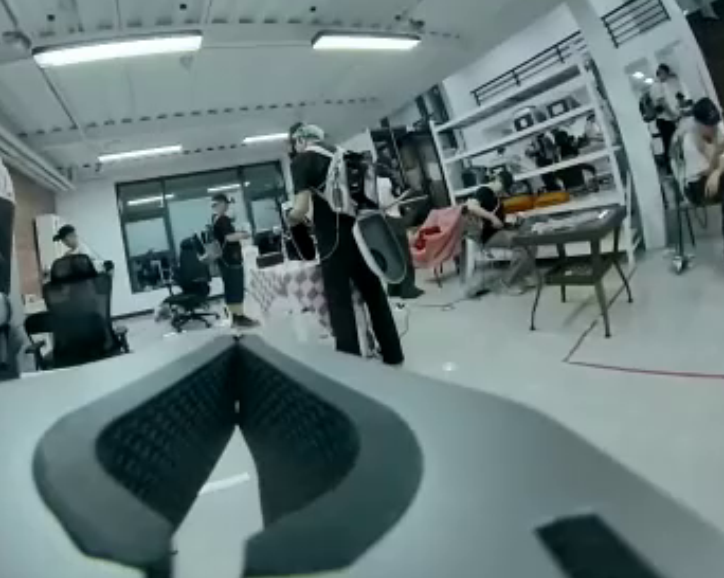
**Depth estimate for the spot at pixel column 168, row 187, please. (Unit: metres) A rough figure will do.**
3.9 metres.

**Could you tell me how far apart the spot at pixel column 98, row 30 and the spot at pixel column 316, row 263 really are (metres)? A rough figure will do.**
2.5 metres.

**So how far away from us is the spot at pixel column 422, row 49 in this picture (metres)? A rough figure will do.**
3.5 metres.

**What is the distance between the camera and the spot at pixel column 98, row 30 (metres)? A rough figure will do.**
1.3 metres.

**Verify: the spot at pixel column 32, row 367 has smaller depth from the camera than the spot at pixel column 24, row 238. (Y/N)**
Y.

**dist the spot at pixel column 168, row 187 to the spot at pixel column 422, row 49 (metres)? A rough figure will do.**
4.1 metres.

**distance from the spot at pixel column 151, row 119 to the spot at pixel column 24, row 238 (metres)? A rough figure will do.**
2.4 metres.

